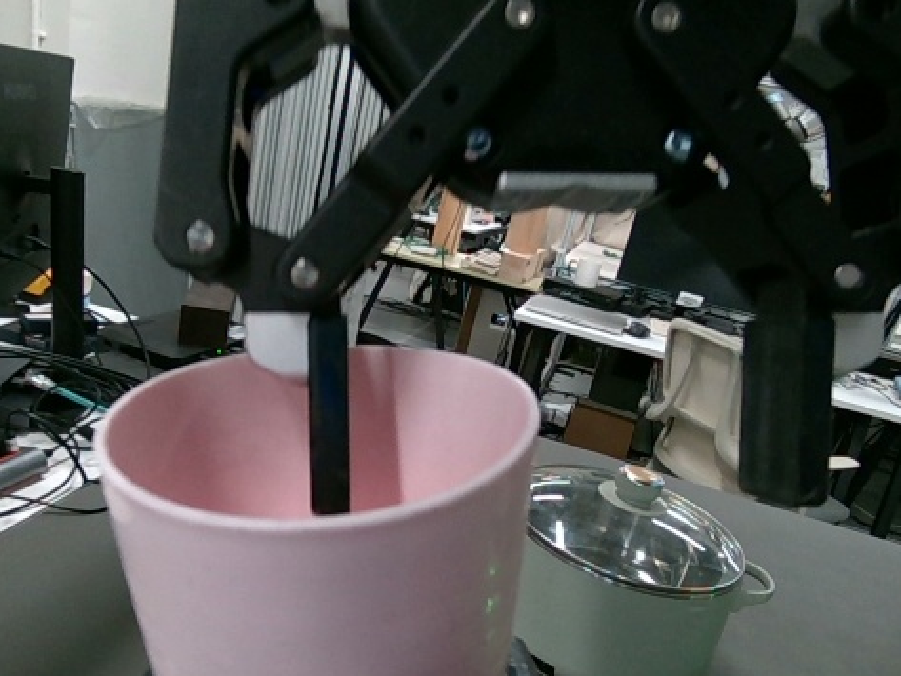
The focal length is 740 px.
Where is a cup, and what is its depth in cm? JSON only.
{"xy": [326, 652], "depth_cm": 9.7}
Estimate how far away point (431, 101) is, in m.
0.133
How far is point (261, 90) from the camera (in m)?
0.147
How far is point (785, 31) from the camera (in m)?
0.141
